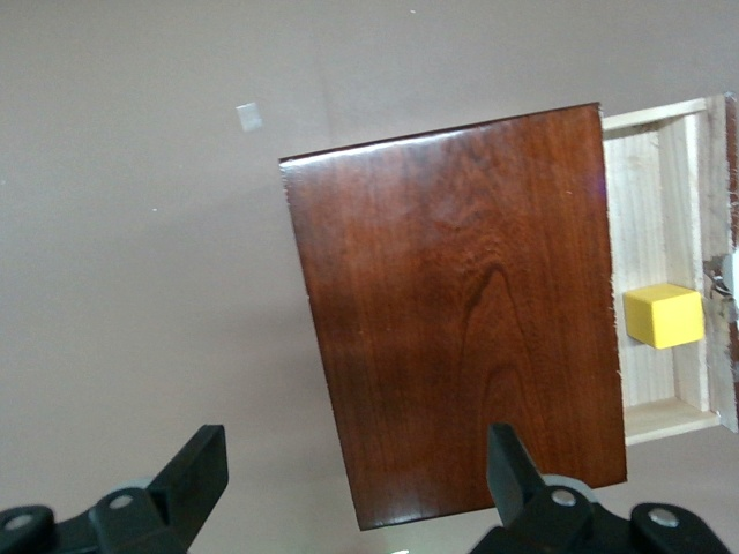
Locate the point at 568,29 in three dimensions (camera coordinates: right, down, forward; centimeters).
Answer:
(23.2, -30.0, 52.6)

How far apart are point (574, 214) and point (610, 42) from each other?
1.017 ft

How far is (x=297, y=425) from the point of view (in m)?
0.616

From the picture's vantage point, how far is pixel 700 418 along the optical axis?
45.6cm

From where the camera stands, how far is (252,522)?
2.112ft

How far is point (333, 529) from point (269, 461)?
14.2cm

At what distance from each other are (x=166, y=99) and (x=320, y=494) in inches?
22.04

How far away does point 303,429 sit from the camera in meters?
0.618

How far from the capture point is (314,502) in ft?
2.102

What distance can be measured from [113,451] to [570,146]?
0.674 m

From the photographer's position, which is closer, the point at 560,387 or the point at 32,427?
the point at 560,387

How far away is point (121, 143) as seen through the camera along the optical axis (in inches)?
21.15

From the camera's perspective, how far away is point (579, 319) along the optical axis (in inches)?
14.97

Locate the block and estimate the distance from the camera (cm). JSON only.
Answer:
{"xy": [664, 316], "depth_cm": 42.8}

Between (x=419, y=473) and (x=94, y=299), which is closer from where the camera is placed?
(x=419, y=473)

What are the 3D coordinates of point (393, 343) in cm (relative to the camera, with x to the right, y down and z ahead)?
(1.7, 5.2, 37.9)

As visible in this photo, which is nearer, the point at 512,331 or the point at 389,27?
the point at 512,331

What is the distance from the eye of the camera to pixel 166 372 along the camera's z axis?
59.6cm
